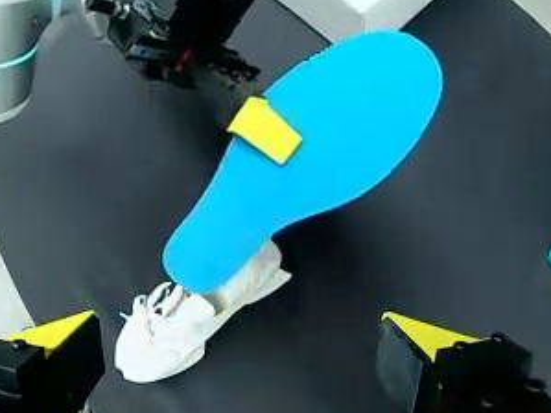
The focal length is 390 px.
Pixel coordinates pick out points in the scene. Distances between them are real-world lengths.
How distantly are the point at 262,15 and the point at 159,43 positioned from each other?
39.0cm

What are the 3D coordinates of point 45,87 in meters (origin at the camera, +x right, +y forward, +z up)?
(-0.439, 0.622, 0.224)

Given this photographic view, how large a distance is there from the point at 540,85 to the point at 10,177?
3.087ft

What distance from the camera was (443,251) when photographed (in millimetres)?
484

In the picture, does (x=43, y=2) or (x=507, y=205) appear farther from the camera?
(x=507, y=205)

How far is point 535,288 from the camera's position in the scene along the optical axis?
45.4cm

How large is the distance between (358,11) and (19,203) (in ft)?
2.093

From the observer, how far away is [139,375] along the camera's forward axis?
1.534 ft

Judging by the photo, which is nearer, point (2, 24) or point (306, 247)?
point (2, 24)

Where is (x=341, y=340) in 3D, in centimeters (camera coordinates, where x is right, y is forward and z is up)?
(9.0, 48.9, -17.7)

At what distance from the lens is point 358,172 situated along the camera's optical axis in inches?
8.80

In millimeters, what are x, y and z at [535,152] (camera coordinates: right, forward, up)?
(387, 477, 72)

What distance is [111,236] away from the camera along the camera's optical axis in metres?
0.556

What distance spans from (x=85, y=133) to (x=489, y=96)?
64.9 cm

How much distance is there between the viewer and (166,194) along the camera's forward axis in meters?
0.551

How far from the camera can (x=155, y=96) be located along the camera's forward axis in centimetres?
57.6

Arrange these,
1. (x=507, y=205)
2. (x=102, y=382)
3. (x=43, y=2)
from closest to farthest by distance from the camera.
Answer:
(x=43, y=2) → (x=507, y=205) → (x=102, y=382)

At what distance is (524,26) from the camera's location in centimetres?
49.8

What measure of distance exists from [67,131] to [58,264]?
0.232 m

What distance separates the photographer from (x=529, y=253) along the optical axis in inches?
18.19

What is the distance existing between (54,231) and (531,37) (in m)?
0.865

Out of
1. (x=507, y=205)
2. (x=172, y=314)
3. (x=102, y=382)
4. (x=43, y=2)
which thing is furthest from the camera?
(x=102, y=382)

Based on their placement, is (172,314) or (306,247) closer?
(172,314)
